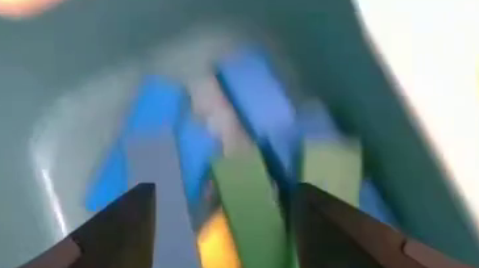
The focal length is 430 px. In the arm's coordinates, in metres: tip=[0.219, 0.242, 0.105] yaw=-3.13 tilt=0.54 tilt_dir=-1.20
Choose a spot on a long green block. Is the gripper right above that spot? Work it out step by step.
Long green block: at (242, 181)
Going straight down, the gripper lands at: (244, 190)
Error right in the image ≈ -0.001 m
Error up in the image ≈ 0.004 m
Image right, in the arm's axes = (cos(yaw), sin(yaw)) = (cos(-3.13), sin(-3.13)) = (-1.000, -0.012)
Image up, in the arm's axes = (-sin(yaw), cos(yaw)) = (0.012, -1.000)
Move = error right · image right + error up · image up = -0.001 · (-1.000, -0.012) + 0.004 · (0.012, -1.000) = (0.001, -0.004) m
Target = tip + move = (0.219, 0.242) + (0.001, -0.004) = (0.220, 0.238) m
Length of the move = √(0.001² + (-0.004)²) = 0.004 m
Lined up (within 0.02 m)? 0.004 < 0.02, so yes
